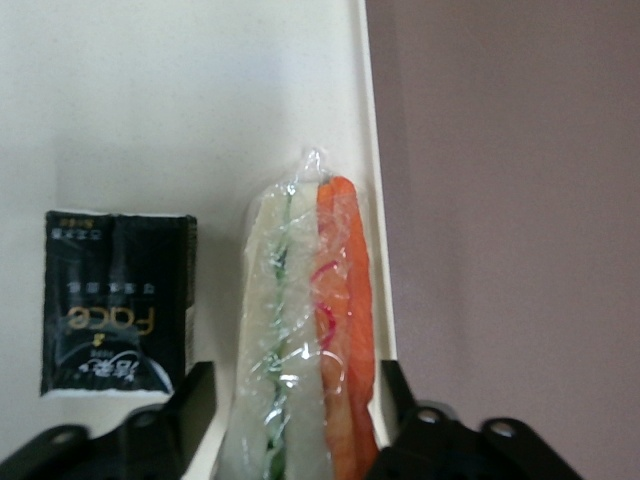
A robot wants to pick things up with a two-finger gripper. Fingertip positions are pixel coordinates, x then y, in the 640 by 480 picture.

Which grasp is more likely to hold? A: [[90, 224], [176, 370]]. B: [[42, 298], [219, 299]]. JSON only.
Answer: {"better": "B", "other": "too_narrow"}

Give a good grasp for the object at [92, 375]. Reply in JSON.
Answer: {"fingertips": [[103, 398], [155, 200]]}

